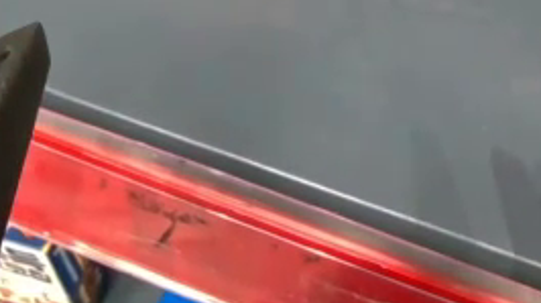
(1) Where along the depth axis is point (x=511, y=299), counting from the camera in m?
Solution: 0.169 metres
(2) Where along the depth axis is point (x=145, y=33), counting from the camera in m?
Solution: 0.211 metres
(3) Where along the depth axis is point (x=322, y=43), counting from the camera in m?
Solution: 0.211 metres
(4) Where along the depth axis is point (x=342, y=80), counting from the camera in m?
Solution: 0.204 metres
